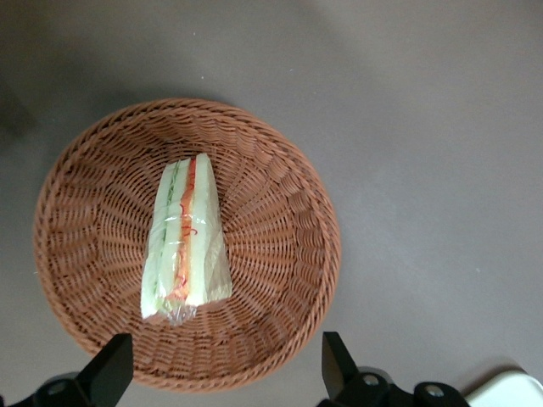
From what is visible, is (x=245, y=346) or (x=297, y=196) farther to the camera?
(x=245, y=346)

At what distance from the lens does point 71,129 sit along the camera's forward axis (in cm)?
34.4

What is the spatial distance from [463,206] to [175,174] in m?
0.308

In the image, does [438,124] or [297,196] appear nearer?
[297,196]

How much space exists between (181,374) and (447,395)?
0.315m

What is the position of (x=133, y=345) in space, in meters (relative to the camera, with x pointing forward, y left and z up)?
(0.349, 0.150, -0.147)

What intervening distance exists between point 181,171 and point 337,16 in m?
0.217

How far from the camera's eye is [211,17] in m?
0.326

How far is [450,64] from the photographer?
0.334 metres

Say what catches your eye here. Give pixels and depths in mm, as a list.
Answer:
- woven wicker basket [281, 212]: 347 mm

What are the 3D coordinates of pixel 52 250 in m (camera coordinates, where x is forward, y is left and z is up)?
(0.317, 0.215, -0.042)

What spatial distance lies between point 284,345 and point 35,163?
1.069 ft

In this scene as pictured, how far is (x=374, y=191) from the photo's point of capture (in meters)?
0.357

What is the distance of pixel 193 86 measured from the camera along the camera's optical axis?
1.106ft

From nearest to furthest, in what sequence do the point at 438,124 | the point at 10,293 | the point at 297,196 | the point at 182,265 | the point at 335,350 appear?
the point at 335,350 → the point at 182,265 → the point at 297,196 → the point at 438,124 → the point at 10,293

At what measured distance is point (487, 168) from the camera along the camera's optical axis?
0.353 metres

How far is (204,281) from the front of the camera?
251 millimetres

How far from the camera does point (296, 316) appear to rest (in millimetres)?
336
